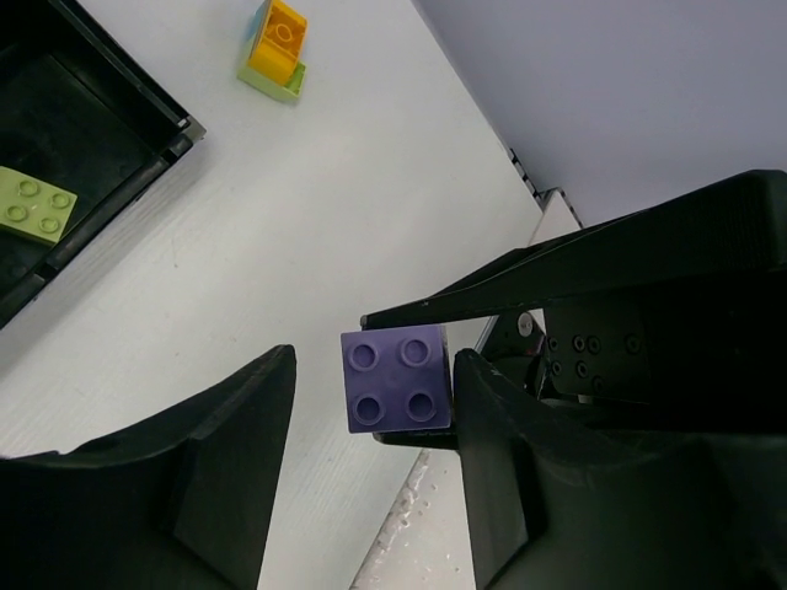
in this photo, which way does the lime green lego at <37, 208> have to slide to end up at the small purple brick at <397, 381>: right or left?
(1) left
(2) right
(2)
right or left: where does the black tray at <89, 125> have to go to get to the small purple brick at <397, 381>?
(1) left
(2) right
(2)
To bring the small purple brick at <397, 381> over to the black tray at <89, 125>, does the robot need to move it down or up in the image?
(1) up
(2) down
(1)
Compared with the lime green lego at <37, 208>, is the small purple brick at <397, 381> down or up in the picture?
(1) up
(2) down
(2)
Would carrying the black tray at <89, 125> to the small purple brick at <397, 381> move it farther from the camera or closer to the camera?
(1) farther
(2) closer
(2)
